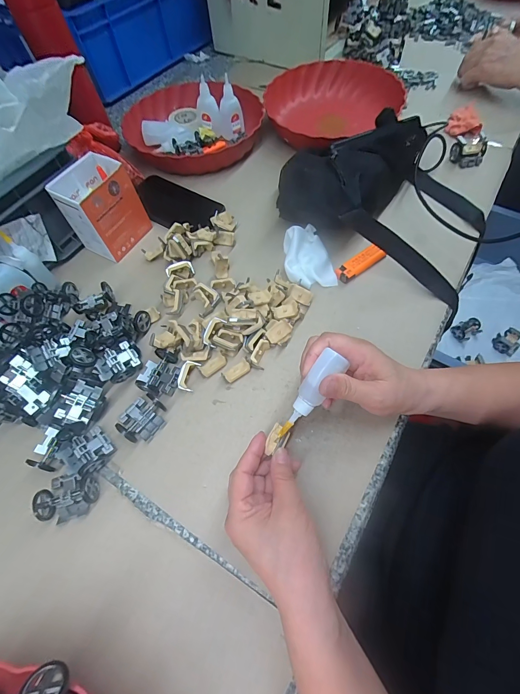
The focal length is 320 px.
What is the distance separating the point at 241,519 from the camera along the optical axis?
0.241 meters

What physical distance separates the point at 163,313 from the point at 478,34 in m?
0.991

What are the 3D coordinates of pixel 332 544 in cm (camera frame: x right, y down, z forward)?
(6.5, 17.6, 27.8)

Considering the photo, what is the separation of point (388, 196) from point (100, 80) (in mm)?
668

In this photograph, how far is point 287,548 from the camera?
0.745ft

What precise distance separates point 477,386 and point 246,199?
421 mm

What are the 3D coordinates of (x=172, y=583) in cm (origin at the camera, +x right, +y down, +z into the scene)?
(-7.4, 20.2, 27.0)

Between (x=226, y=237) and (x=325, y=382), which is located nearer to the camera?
(x=325, y=382)

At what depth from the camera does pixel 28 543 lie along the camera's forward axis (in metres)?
0.295

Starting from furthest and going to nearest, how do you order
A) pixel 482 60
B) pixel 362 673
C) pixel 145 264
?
1. pixel 482 60
2. pixel 145 264
3. pixel 362 673

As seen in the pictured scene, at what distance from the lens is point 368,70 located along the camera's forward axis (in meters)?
0.596

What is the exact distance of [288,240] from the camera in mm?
448

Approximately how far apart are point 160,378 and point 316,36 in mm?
827

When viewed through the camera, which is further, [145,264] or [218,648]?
[145,264]

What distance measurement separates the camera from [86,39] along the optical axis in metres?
0.640

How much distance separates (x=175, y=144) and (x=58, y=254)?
28.4cm

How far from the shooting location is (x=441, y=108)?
0.652m

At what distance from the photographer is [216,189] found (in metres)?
0.527

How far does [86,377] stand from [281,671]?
1.045 ft

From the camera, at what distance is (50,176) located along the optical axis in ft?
1.361

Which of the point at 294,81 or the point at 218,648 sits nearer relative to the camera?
the point at 218,648

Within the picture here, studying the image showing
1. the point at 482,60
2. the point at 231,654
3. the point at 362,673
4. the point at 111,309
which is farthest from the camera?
the point at 482,60

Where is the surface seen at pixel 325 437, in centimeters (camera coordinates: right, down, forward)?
(6.8, 9.3, 32.4)
